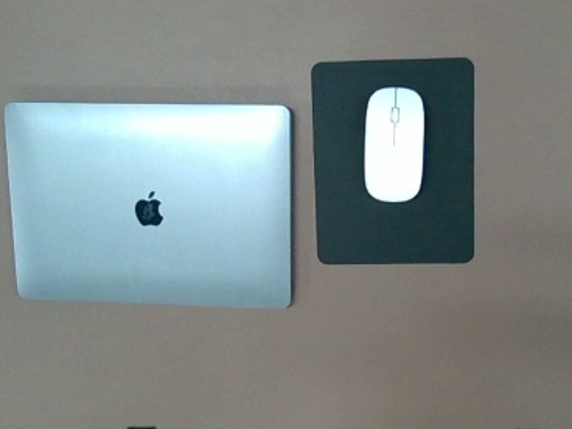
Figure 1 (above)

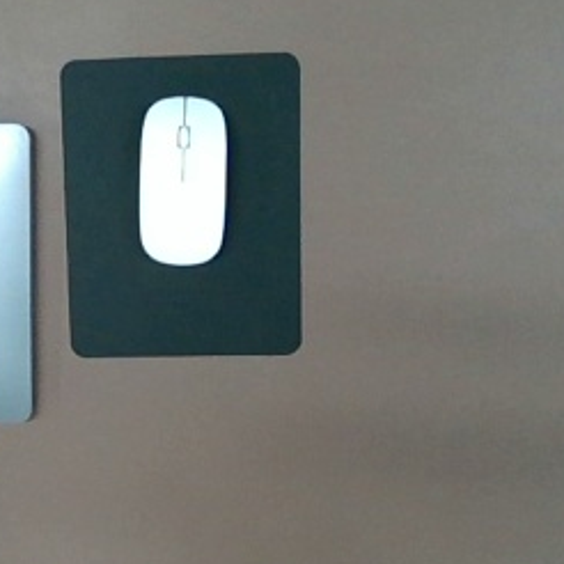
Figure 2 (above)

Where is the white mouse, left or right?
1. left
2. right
1
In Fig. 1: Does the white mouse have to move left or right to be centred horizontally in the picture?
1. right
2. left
2
